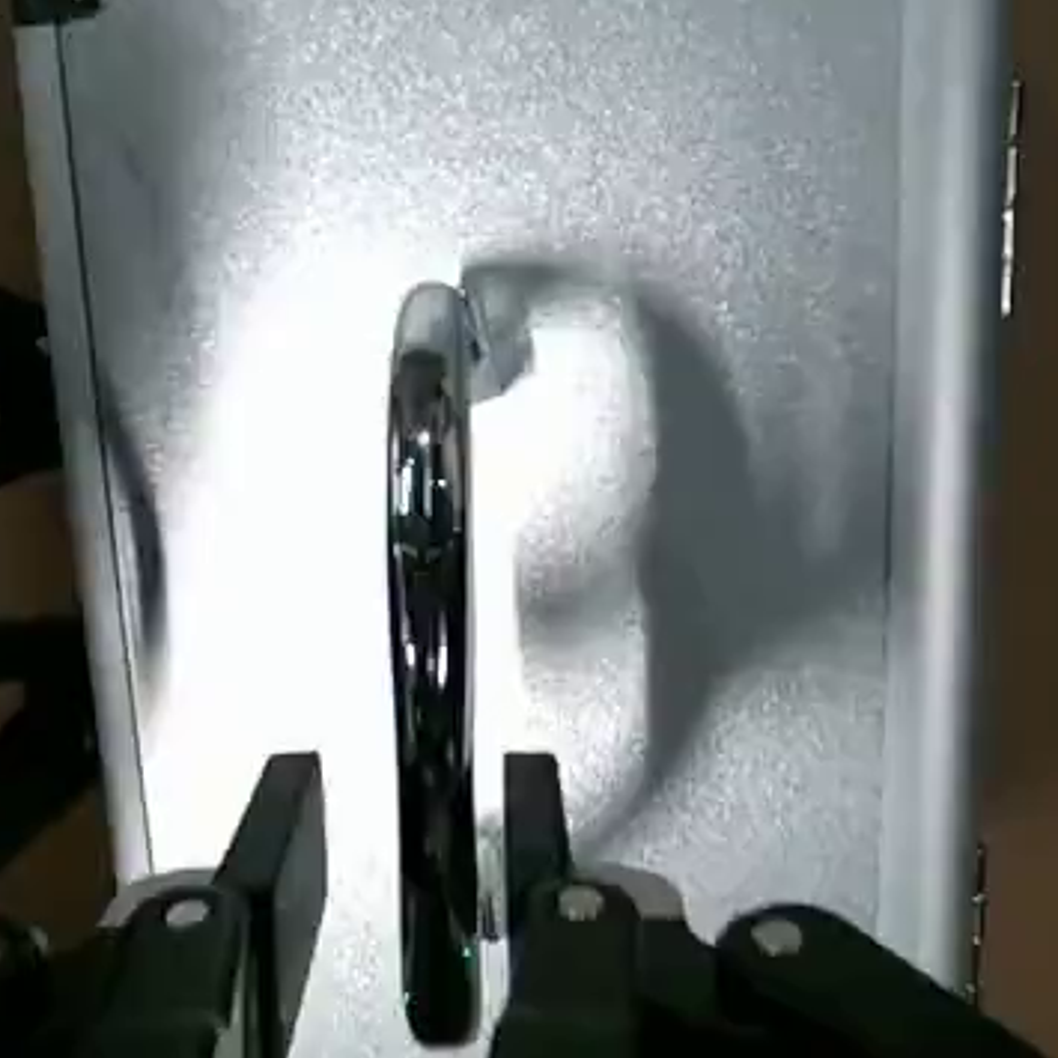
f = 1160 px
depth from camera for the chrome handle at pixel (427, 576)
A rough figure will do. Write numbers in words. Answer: Five inches
